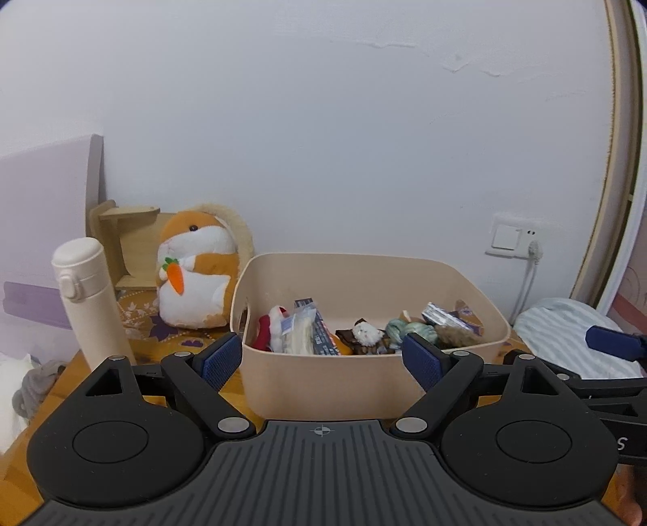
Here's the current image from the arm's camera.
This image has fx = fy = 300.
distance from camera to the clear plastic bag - 336 mm.
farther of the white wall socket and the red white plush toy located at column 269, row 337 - The white wall socket.
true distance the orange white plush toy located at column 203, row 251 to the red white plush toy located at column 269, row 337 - 142 mm.
